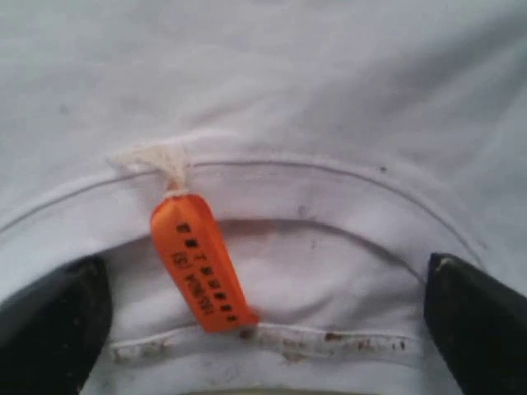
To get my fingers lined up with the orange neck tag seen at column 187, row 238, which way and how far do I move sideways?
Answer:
20 mm left.
